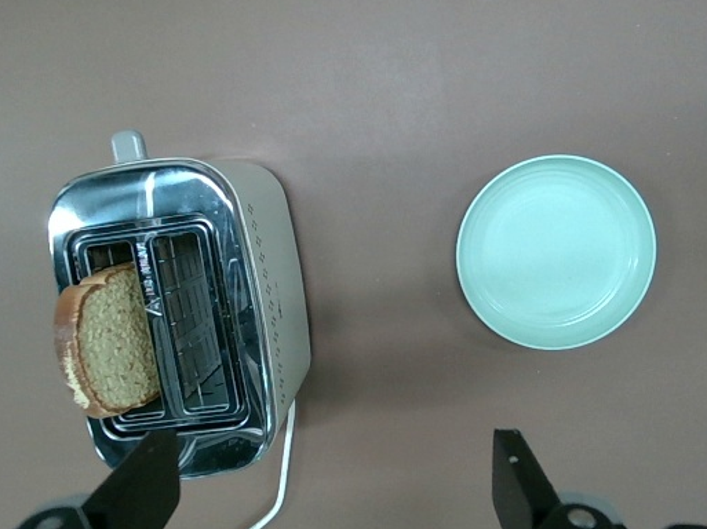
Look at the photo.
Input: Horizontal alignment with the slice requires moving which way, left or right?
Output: left
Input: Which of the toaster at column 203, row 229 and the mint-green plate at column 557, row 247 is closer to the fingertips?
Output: the toaster
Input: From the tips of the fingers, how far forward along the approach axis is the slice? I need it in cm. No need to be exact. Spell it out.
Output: twenty-one centimetres
